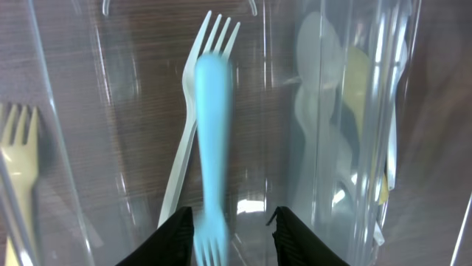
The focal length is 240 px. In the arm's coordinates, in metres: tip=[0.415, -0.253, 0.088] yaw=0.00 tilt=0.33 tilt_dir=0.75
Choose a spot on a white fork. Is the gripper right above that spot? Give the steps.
White fork: pixel (181, 161)
Spot straight below the gripper: (205, 149)
Error right in the image ≈ -0.019 m
Error up in the image ≈ -0.009 m
Image right, in the arm's axes = (cos(yaw), sin(yaw)) = (cos(0.00), sin(0.00)) = (1.000, 0.000)
Image up, in the arm's axes = (-sin(yaw), cos(yaw)) = (0.000, 1.000)
Move = error right × image right + error up × image up = -0.019 × (1.000, 0.000) + (-0.009) × (0.000, 1.000) = (-0.019, -0.009) m
Goal = tip + move = (0.415, -0.253) + (-0.019, -0.009) = (0.396, -0.262) m
Length of the move = √((-0.019)² + (-0.009)²) = 0.021 m
Lined up (within 0.02 m)? 0.021 ≥ 0.02, so no
